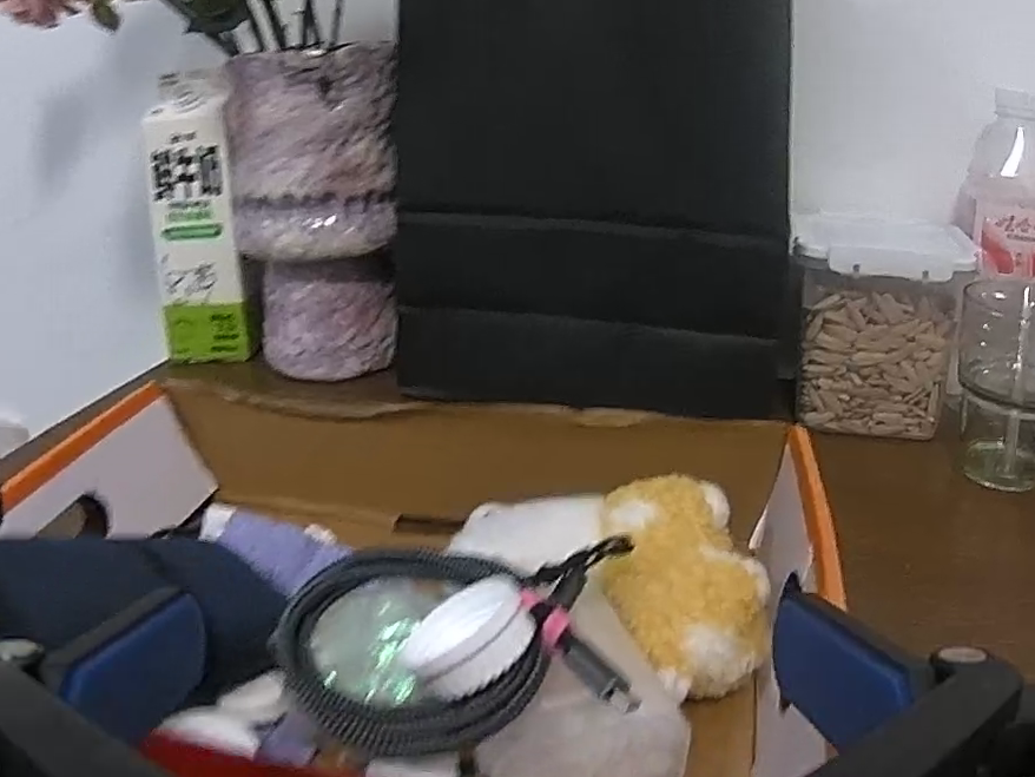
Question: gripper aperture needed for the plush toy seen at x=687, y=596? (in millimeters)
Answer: Roughly 50 millimeters.

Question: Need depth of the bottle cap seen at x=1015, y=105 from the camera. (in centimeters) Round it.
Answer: Depth: 47 centimeters.

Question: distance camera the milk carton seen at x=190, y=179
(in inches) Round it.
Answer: I'd say 25 inches.

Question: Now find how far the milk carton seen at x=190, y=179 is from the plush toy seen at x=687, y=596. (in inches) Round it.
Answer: They're about 20 inches apart.

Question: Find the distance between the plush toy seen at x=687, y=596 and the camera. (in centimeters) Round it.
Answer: Around 30 centimeters.

